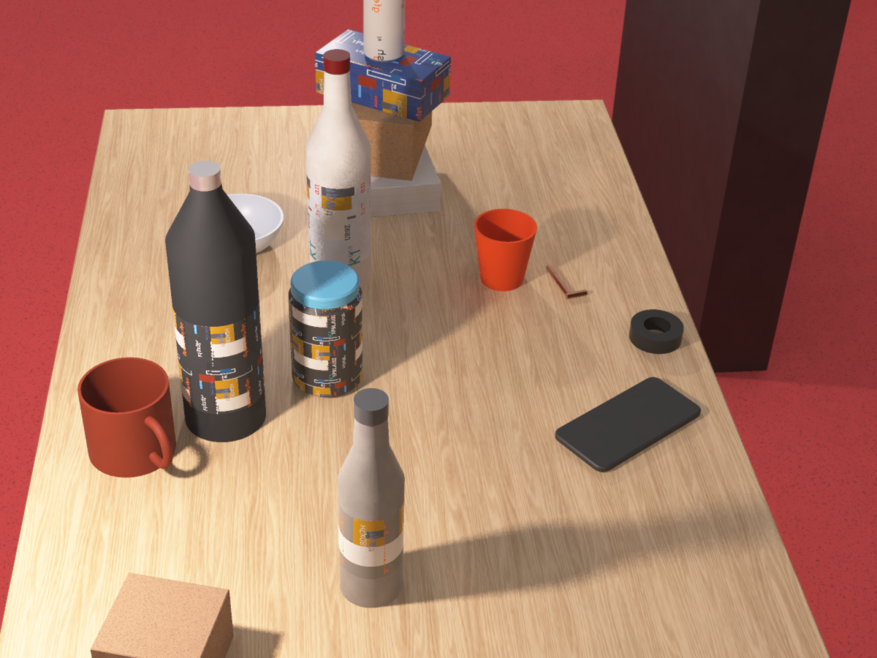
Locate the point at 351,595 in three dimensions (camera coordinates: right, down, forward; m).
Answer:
(-0.082, 0.249, 1.272)

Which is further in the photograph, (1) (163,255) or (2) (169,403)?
(1) (163,255)

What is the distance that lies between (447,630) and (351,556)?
0.373 ft

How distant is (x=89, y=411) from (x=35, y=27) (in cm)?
291.0

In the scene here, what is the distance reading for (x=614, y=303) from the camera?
1.669 m

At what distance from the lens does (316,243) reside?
5.370ft

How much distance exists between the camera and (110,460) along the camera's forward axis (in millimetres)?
1390

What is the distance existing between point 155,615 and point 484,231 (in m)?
0.698

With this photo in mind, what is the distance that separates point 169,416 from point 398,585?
0.310 meters

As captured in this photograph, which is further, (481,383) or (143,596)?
(481,383)

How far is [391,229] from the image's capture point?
5.856 ft

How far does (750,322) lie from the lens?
2715 mm

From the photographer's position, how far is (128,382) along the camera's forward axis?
4.719 feet

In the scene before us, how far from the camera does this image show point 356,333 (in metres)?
1.475

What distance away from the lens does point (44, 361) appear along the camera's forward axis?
2.756 m

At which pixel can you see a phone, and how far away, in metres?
[627, 424], 1.479 metres

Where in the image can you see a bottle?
[370, 508]

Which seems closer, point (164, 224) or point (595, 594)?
point (595, 594)

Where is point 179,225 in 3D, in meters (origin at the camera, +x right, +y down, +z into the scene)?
(-0.250, -0.100, 1.313)
